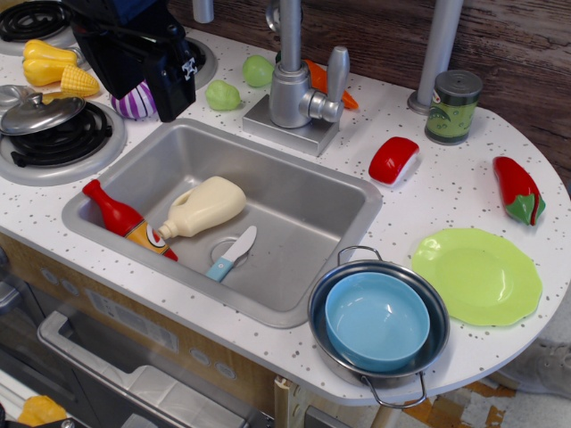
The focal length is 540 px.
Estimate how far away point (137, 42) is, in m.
0.331
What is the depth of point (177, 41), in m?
0.298
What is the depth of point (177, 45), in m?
0.303
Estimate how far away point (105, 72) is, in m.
0.360
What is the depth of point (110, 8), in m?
0.302
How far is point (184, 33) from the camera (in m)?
0.299
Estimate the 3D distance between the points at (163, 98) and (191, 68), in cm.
2.7
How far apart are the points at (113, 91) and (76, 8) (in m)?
0.059
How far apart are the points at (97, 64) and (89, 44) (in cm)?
1.5
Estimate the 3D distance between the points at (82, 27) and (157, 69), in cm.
7.2
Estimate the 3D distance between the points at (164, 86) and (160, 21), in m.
0.036
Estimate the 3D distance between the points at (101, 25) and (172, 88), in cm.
5.4
